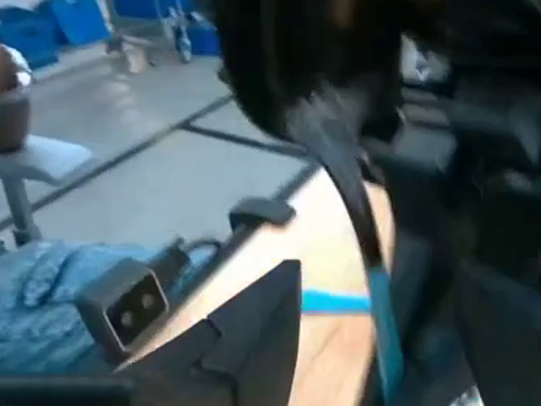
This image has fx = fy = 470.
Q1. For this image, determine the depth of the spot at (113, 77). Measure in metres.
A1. 3.188 metres

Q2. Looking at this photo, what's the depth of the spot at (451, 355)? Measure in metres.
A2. 0.119 metres

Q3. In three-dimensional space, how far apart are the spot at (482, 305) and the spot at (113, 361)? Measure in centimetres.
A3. 29.0 centimetres

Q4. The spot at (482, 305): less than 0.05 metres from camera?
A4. no

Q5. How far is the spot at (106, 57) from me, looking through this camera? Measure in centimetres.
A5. 338.7 centimetres

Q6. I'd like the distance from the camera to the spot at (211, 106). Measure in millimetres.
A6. 2640 millimetres

